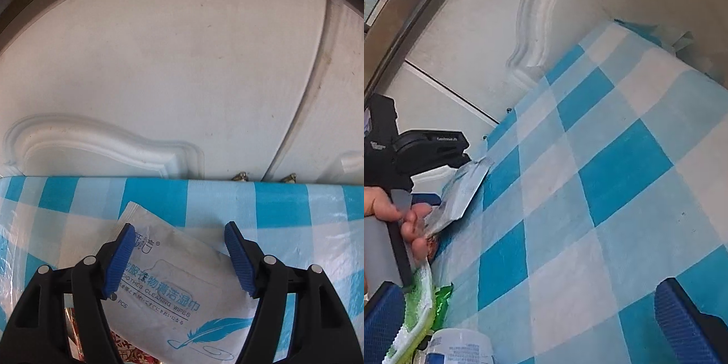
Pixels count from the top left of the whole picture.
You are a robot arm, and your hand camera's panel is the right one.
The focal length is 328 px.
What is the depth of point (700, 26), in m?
0.366
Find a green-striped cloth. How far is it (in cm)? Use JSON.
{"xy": [419, 311], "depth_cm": 24.3}
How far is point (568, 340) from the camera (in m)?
0.154
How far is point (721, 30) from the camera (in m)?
0.368
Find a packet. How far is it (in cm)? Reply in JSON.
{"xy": [461, 188], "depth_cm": 38.3}
